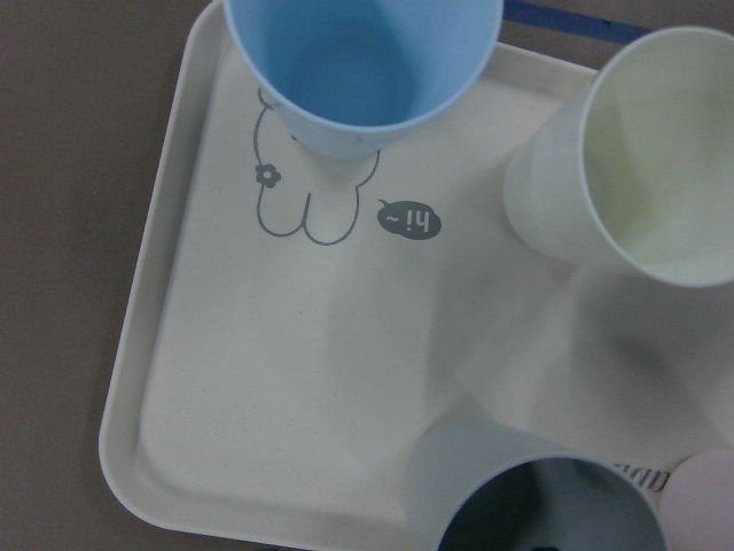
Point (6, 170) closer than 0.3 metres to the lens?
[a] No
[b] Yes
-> b
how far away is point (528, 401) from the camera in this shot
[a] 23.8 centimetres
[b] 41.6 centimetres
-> a
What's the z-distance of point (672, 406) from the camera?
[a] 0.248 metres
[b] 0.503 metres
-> a
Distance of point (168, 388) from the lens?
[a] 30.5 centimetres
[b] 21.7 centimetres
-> b
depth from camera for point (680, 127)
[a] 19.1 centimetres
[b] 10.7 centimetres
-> a
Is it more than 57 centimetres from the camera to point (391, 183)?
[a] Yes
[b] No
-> b
